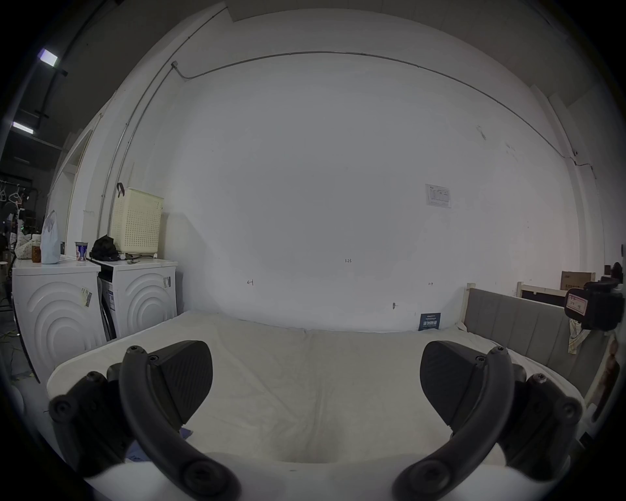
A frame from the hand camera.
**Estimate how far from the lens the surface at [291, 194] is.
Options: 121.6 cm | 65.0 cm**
121.6 cm

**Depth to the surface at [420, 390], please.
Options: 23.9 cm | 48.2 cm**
48.2 cm

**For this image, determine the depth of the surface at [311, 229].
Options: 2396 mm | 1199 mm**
1199 mm

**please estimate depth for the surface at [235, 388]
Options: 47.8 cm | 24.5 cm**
47.8 cm

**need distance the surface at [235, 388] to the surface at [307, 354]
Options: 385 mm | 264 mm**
385 mm

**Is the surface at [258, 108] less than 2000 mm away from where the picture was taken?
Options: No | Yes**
Yes

